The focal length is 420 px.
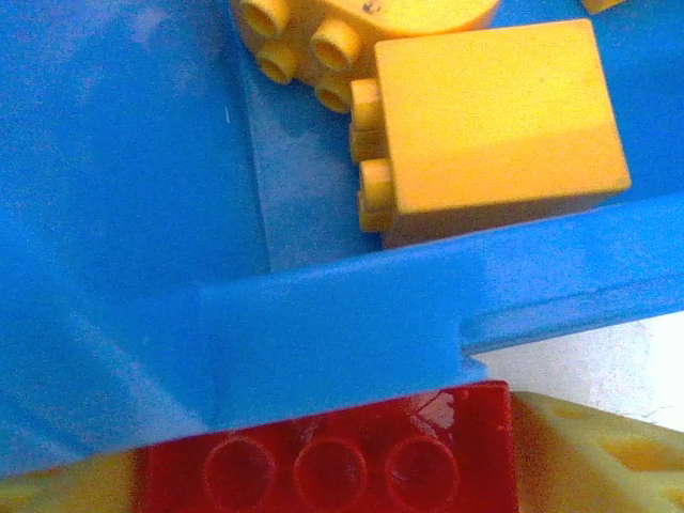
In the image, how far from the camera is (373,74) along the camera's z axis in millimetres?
82

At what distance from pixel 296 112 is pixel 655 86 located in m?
0.090

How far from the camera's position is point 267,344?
0.045m

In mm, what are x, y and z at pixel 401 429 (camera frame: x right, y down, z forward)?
(11, 30, 73)

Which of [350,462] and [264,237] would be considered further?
[264,237]

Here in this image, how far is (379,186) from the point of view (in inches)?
2.75

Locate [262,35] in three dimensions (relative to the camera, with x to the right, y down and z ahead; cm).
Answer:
(-1.5, -4.6, 8.5)

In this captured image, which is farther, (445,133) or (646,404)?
(646,404)

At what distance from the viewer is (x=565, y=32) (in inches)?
2.76

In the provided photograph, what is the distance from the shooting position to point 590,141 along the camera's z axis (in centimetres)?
6.7

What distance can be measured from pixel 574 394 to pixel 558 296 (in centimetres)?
6.1

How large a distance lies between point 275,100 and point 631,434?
9.9 cm

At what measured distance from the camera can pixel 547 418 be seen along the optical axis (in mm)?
75

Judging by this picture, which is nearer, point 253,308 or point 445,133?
point 253,308

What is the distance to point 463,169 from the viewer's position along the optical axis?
0.067 metres

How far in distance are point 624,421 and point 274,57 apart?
0.099 metres

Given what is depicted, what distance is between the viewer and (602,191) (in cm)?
6.6

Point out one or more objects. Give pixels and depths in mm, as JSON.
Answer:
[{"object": "red brick", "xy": [321, 444], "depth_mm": 71}, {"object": "blue bin", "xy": [331, 331], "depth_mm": 46}, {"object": "yellow bricks", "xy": [492, 129], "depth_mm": 68}]
